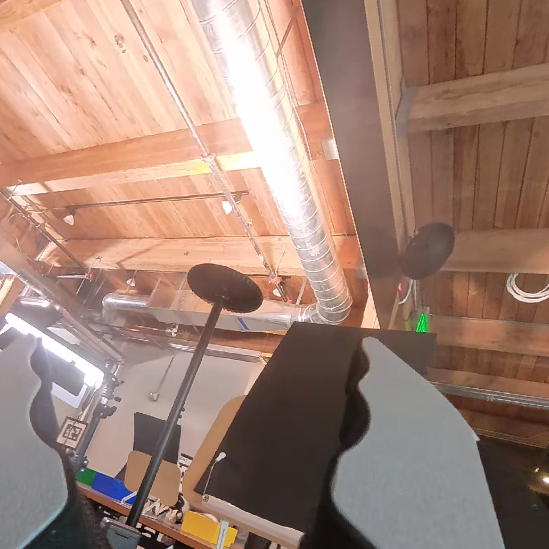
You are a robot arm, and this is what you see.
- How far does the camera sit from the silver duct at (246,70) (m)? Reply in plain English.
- From the viewpoint of this photo, the silver duct at (246,70) is 2.14 m away.
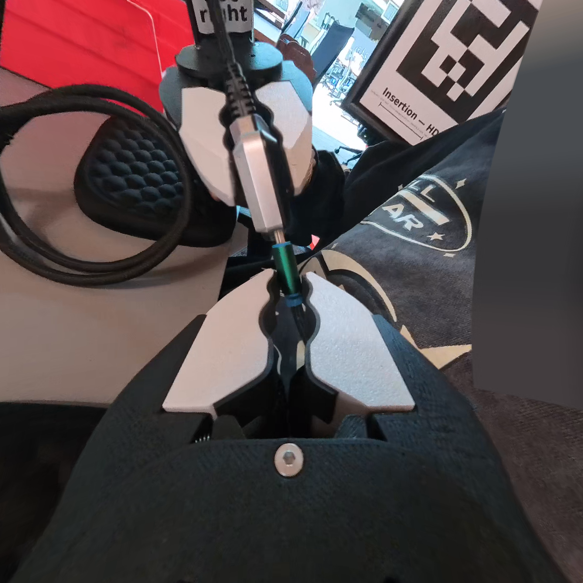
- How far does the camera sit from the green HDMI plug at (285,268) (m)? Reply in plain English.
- From the viewpoint of this photo, the green HDMI plug at (285,268) is 0.12 m away.
